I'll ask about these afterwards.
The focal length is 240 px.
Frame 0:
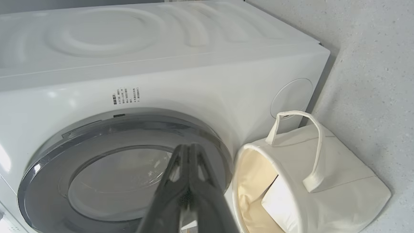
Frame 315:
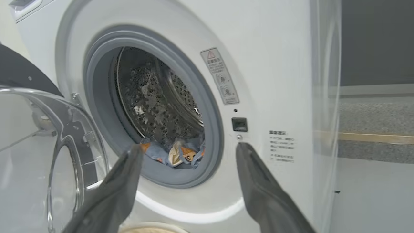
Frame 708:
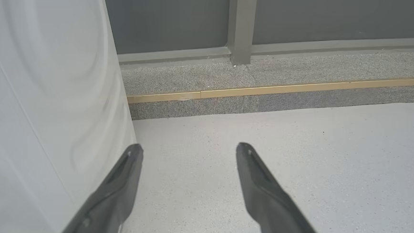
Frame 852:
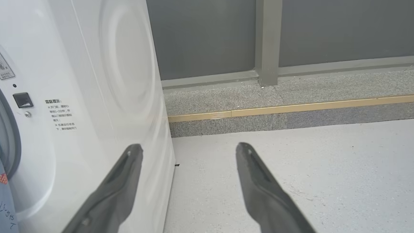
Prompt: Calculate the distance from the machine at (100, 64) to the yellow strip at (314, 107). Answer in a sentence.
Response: Between the machine at (100, 64) and the yellow strip at (314, 107), the distance is 36.1 inches.

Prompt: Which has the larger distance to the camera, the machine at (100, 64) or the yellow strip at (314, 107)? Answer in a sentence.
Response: Comparing how far the machine at (100, 64) and the yellow strip at (314, 107) are from the camera, the farther is the yellow strip.

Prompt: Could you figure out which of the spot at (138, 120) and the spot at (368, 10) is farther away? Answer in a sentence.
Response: Between the spot at (368, 10) and the spot at (138, 120), the one that lies farther from the camera is the spot at (368, 10).

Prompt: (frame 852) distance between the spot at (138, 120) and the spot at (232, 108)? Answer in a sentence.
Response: Between the spot at (138, 120) and the spot at (232, 108), the distance is 23.8 inches.

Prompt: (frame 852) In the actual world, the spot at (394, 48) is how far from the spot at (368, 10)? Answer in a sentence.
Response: The 3D distance between the spot at (394, 48) and the spot at (368, 10) comes to 10.5 inches.

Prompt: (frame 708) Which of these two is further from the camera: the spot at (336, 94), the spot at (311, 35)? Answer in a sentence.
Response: Out of the spot at (336, 94) and the spot at (311, 35), the one further from the camera is the spot at (311, 35).

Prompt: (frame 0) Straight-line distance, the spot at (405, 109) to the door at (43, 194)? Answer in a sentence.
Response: Measured in 3D, the distance from the spot at (405, 109) to the door at (43, 194) is 27.7 inches.

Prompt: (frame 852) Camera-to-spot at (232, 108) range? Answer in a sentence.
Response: Seen from the camera, the spot at (232, 108) lies at a depth of 41.5 inches.

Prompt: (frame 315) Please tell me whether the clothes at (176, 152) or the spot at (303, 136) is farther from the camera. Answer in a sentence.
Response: Of the clothes at (176, 152) and the spot at (303, 136), the more distant from the viewpoint is the clothes at (176, 152).

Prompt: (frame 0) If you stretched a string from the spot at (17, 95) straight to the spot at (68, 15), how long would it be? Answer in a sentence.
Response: In the real scene, the spot at (17, 95) and the spot at (68, 15) are separated by 16.4 inches, point to point.

